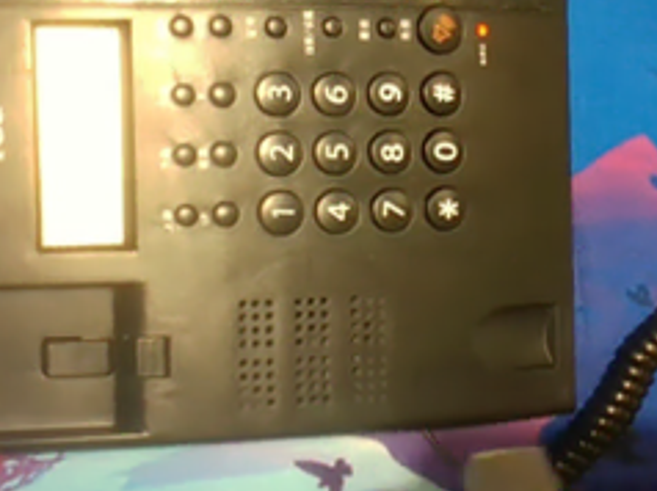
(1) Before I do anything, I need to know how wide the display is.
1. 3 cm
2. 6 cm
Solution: 1. 3 cm
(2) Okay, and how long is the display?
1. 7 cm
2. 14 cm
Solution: 1. 7 cm
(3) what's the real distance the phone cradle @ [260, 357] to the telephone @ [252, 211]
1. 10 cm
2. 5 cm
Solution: 2. 5 cm
